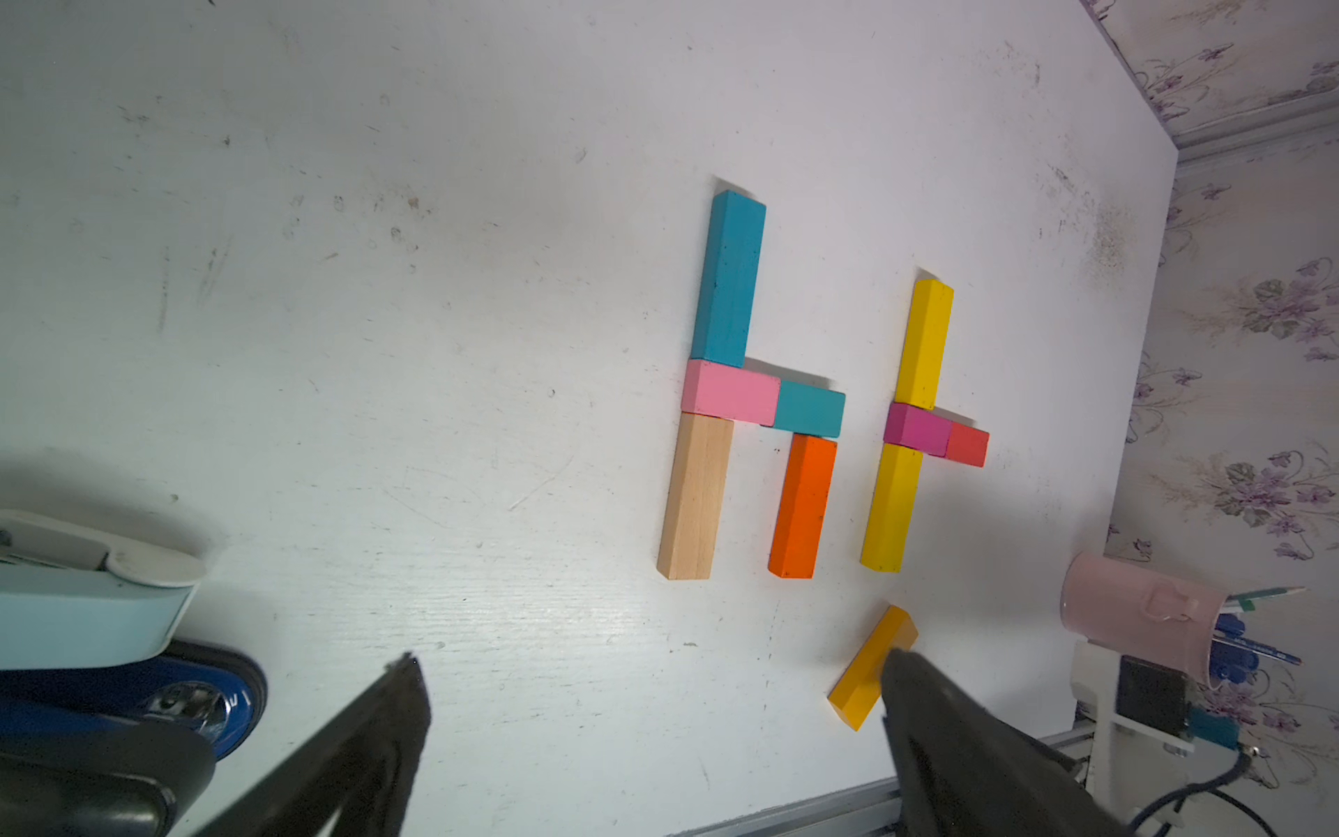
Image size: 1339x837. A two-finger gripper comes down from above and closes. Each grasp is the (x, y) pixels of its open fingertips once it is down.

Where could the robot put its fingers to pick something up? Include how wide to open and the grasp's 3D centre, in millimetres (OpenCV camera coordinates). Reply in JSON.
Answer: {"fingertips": [[755, 442], [766, 361]], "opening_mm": 48, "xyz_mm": [62, -7, 296]}

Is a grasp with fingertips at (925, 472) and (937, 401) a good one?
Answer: Yes

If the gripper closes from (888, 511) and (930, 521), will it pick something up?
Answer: No

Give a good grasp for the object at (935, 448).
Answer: [[930, 470], [939, 405]]

